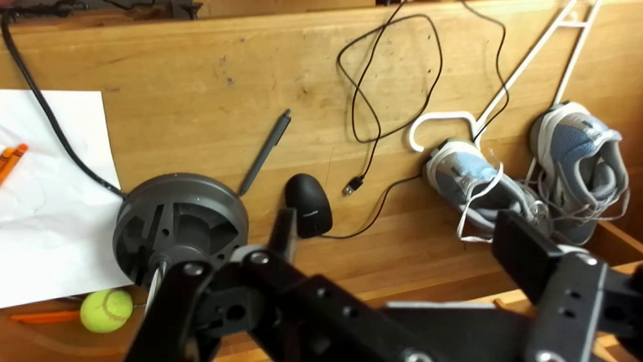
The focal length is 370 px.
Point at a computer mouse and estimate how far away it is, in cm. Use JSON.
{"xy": [308, 203], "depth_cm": 51.7}
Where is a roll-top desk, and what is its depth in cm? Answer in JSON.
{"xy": [186, 111], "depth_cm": 44.9}
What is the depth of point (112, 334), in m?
0.59
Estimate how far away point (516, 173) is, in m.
0.61
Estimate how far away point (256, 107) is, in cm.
46.6
